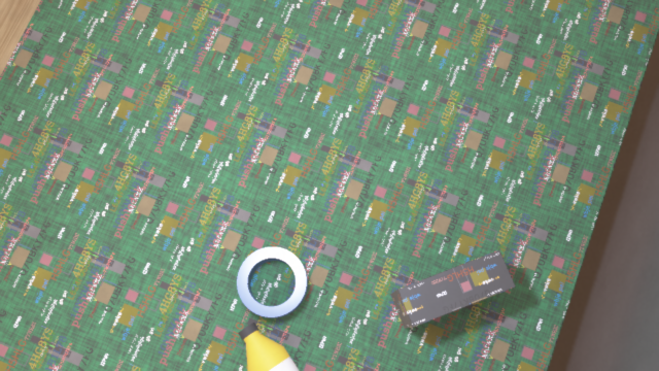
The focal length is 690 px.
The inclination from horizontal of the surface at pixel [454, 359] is 0 deg.
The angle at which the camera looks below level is 78 deg.
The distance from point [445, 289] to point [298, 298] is 22.9 cm.
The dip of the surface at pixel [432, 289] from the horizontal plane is 0 deg.
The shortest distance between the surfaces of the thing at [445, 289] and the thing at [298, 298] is 13.5 cm.
